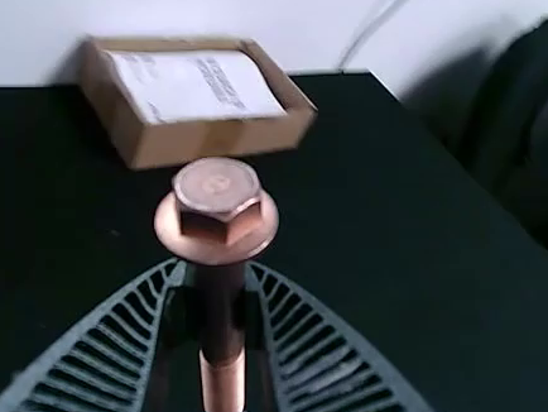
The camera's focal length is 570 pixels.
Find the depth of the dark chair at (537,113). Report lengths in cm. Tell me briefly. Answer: I'd say 82.9 cm.
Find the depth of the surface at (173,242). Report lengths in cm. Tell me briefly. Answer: I'd say 10.7 cm.
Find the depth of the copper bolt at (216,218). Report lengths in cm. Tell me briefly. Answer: I'd say 10.2 cm.
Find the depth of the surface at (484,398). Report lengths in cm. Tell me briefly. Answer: I'd say 45.6 cm.
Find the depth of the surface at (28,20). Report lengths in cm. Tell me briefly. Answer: I'd say 50.2 cm.
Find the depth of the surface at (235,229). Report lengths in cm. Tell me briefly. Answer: I'd say 10.4 cm.
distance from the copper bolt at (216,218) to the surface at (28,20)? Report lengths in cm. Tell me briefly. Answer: I'd say 48.0 cm.
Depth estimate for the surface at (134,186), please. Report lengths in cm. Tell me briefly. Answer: Roughly 50.7 cm.
